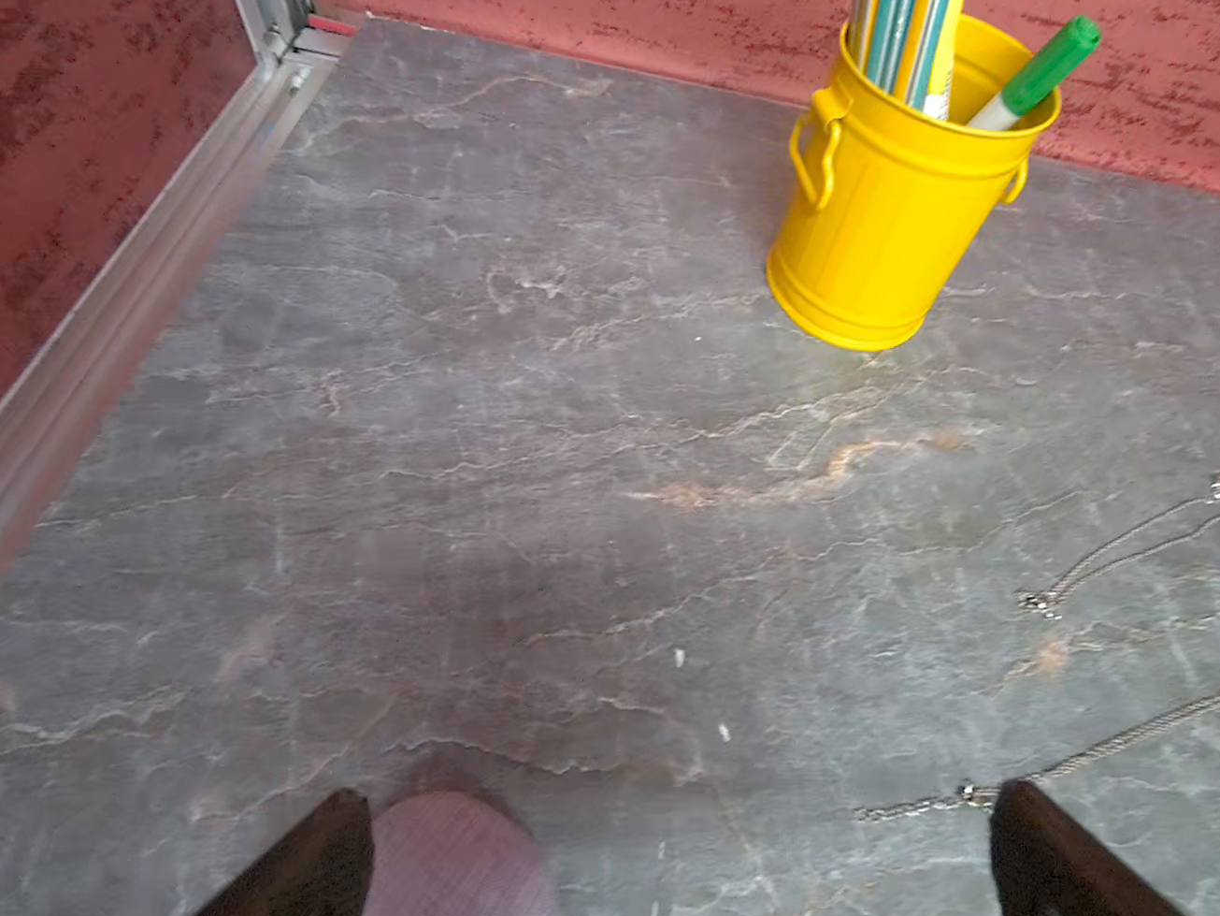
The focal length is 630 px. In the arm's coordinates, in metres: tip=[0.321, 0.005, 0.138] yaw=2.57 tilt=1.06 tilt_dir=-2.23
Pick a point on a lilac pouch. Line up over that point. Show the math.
Lilac pouch: pixel (453, 906)
Going straight down, the gripper lands at: (616, 866)
Offset right in the picture ≈ -0.043 m
Offset up in the picture ≈ -0.010 m
Picture right, in the arm's axes = (cos(yaw), sin(yaw)) = (cos(2.57), sin(2.57)) = (-0.841, 0.541)
Picture up, in the arm's axes = (-sin(yaw), cos(yaw)) = (-0.541, -0.841)
Move = offset right × picture right + offset up × picture up = -0.043 × (-0.841, 0.541) + (-0.010) × (-0.541, -0.841) = (0.042, -0.015) m
New position = tip + move = (0.321, 0.005) + (0.042, -0.015) = (0.363, -0.010) m
Distance to move = √(0.042² + (-0.015)²) = 0.045 m
Already lined up (within 0.02 m)? 0.045 ≥ 0.02, so no
